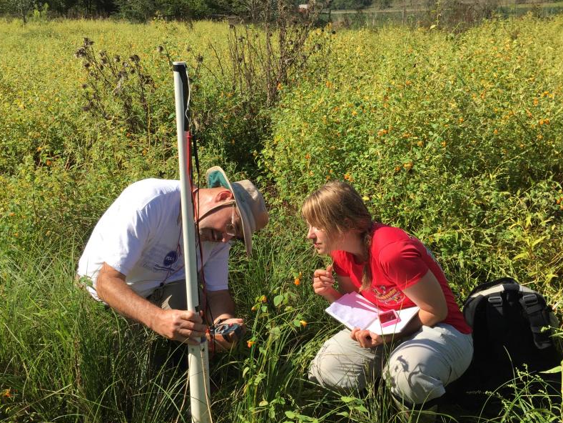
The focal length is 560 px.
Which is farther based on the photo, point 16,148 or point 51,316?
point 16,148

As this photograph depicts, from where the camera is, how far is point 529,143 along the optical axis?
384 cm

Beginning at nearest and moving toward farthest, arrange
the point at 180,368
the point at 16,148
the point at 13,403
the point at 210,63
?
the point at 13,403 → the point at 180,368 → the point at 16,148 → the point at 210,63

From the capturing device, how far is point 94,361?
7.51 ft

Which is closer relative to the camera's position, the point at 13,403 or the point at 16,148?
the point at 13,403

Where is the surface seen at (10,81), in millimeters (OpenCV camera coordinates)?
(-3538, -1702, 7464)

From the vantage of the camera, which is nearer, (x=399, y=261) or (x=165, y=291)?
(x=399, y=261)

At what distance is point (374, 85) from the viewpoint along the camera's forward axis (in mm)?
4724

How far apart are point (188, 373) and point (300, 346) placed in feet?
2.08

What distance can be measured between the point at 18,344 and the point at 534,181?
3.28m

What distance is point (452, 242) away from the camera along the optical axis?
3268mm

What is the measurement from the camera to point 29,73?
794 cm

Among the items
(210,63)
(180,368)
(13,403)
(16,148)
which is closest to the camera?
(13,403)

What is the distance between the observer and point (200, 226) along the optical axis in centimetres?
242

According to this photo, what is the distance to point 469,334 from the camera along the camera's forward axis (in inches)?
96.1

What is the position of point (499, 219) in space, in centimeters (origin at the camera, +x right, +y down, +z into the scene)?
(136, 5, 346)

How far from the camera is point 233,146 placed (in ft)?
17.7

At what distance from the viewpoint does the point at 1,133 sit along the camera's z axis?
5.47m

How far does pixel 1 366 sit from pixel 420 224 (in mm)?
2394

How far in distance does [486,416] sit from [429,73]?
9.14 ft

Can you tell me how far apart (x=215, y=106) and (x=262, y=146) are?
25.4 inches

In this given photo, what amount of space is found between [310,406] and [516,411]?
992 millimetres

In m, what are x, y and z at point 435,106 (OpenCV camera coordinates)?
(1.09, -0.74, 3.93)
